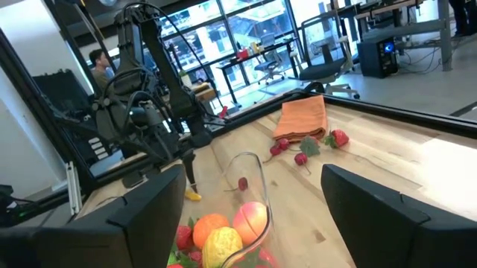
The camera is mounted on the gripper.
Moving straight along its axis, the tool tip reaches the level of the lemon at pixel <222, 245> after 4 in.
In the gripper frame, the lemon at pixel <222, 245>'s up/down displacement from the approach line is 6 in down.
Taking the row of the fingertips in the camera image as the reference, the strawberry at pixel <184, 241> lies below it.
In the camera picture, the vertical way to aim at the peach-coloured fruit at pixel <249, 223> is down.
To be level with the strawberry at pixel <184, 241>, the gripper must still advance 6 in.
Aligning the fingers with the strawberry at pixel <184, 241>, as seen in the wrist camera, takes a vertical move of 8 in down.
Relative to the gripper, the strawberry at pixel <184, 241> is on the left.
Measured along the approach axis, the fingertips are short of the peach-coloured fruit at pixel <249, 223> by 6 in.
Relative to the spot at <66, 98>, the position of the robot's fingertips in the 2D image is lower.
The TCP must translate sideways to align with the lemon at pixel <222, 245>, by 1 in left.
